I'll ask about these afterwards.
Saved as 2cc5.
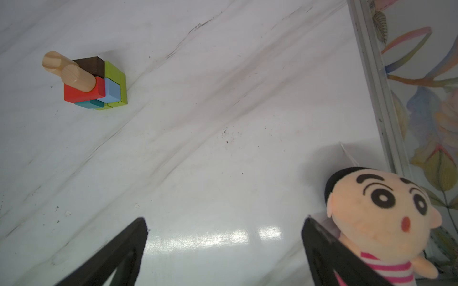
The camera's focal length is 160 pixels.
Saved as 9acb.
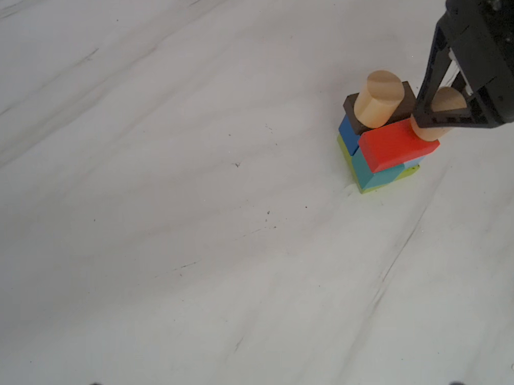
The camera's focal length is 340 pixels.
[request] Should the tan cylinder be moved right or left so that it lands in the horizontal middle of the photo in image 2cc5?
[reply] Right.
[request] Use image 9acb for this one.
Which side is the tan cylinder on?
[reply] Right.
